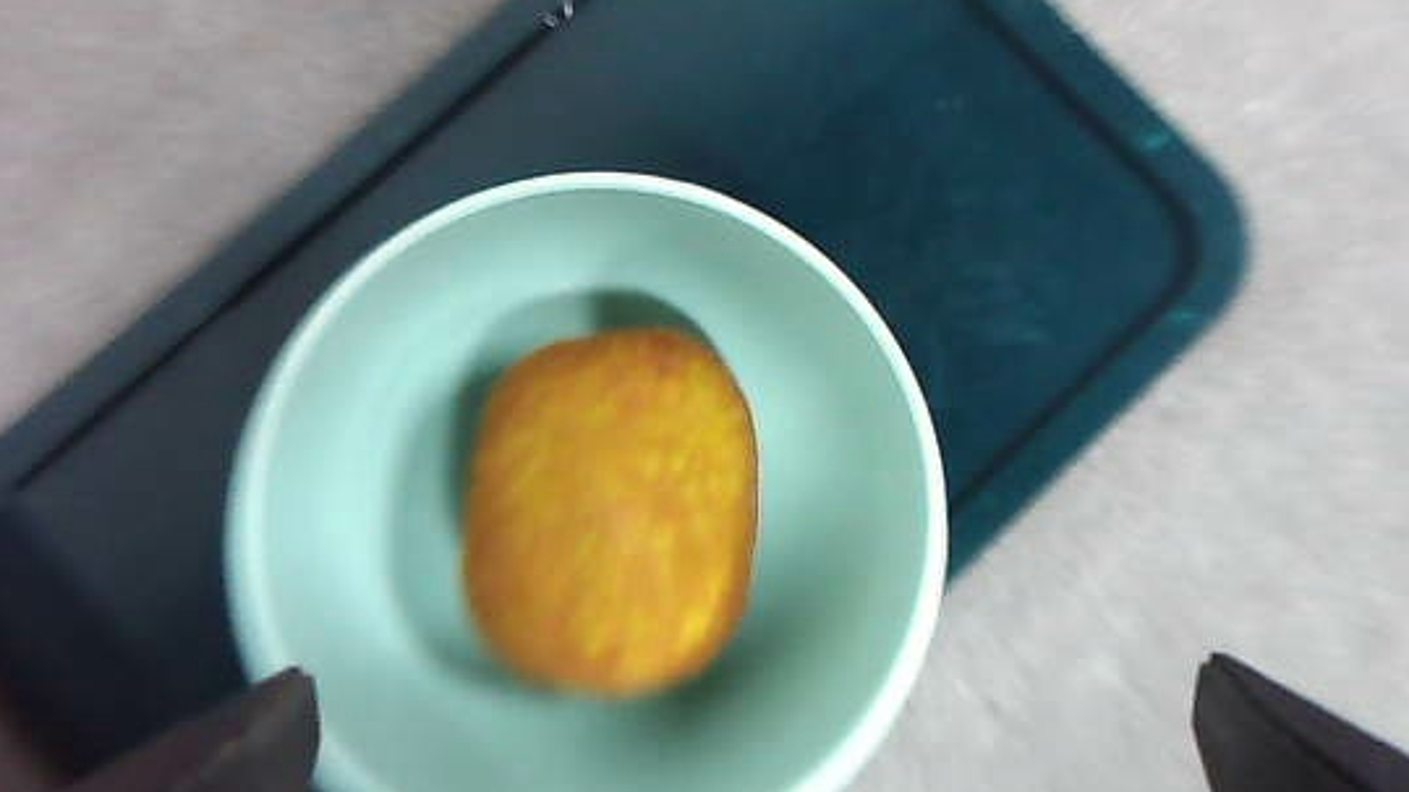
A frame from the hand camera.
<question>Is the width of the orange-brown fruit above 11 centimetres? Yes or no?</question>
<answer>no</answer>
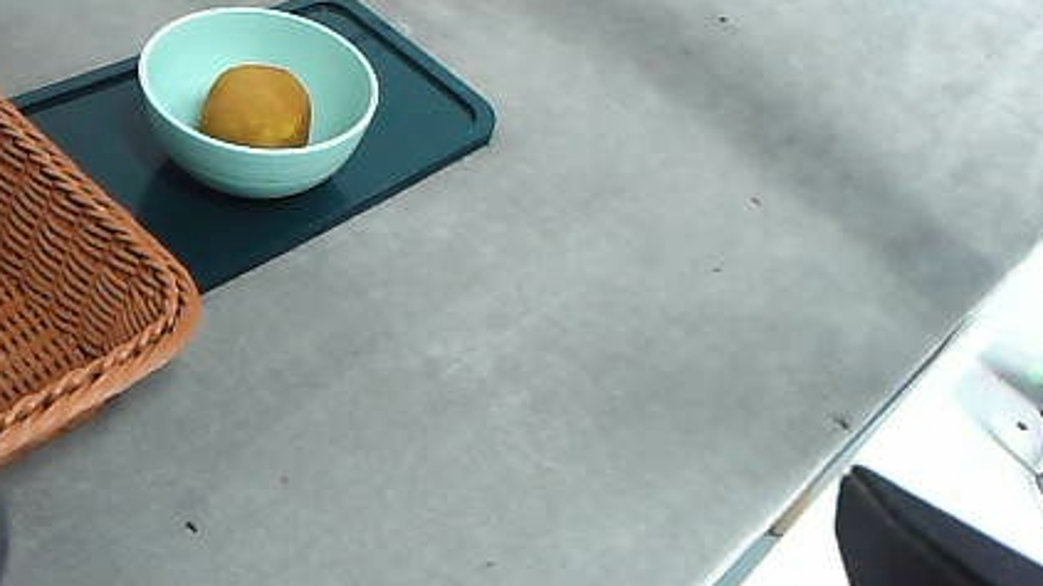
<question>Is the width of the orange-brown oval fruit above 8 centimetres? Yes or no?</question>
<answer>no</answer>
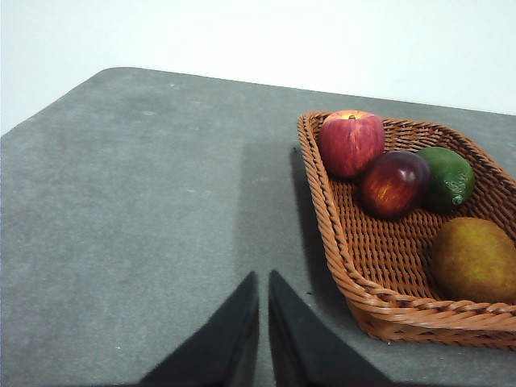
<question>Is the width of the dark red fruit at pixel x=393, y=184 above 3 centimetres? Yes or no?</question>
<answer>yes</answer>
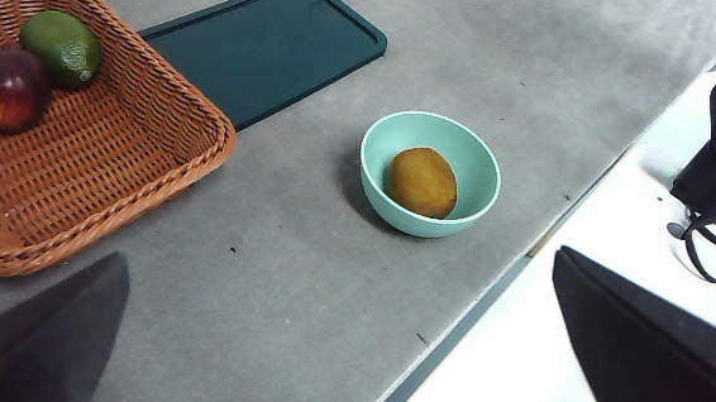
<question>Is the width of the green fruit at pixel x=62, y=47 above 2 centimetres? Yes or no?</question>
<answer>yes</answer>
